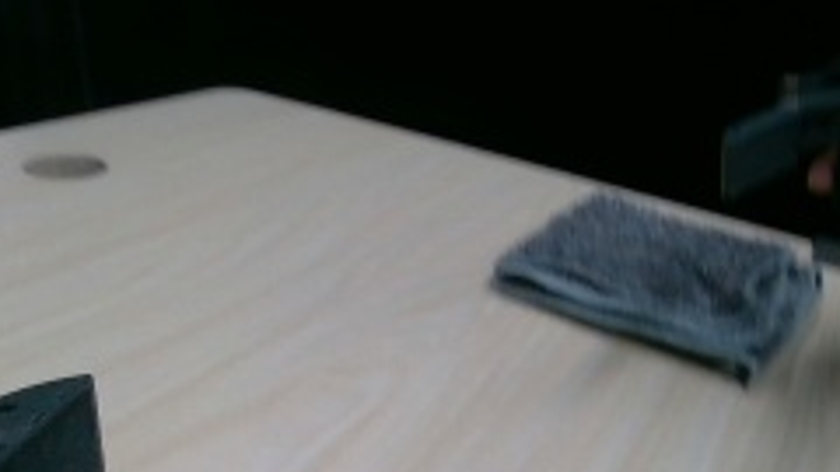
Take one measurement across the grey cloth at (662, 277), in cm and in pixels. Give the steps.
True size ≈ 14.2 cm
Edge pixels: (538, 231), (801, 328)
Size in pixels = sqrt((801 - 538)^2 + (328 - 231)^2) = 280 px
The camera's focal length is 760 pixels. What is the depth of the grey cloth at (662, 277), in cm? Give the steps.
Distance from the camera = focal length * true size / size in pixels = 760 * 14.2 / 280 = 38.5 cm
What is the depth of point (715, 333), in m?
0.35
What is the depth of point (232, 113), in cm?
62.2
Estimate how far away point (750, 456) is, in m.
0.29
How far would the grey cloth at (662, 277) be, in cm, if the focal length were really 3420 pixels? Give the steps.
Distance from the camera = focal length * true size / size in pixels = 3420 * 14.2 / 280 = 173.4 cm
